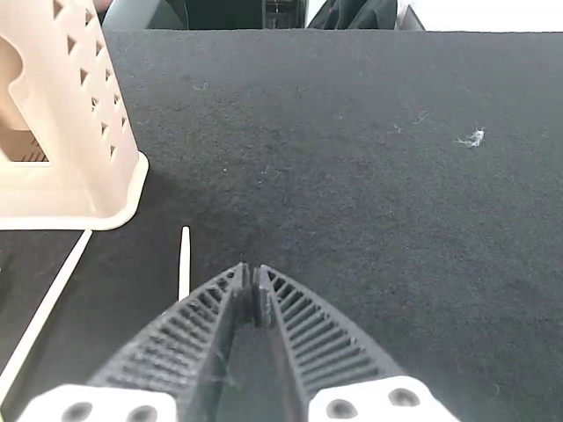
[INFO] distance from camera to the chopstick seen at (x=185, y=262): 223 mm
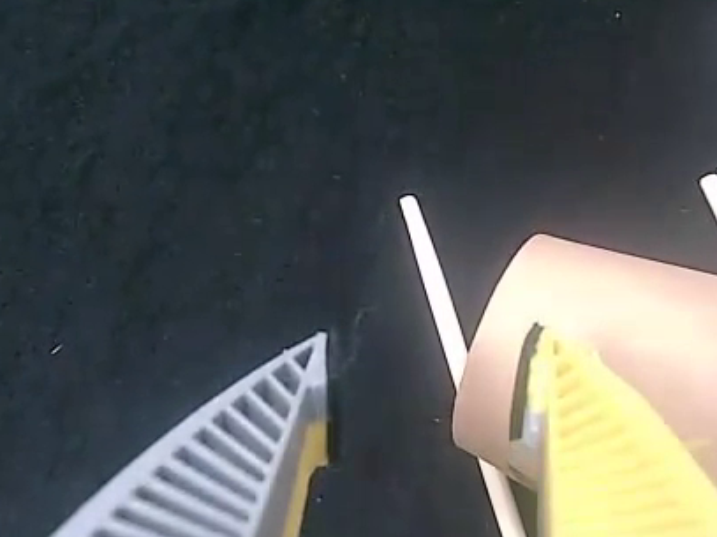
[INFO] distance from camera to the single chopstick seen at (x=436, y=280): 211 mm
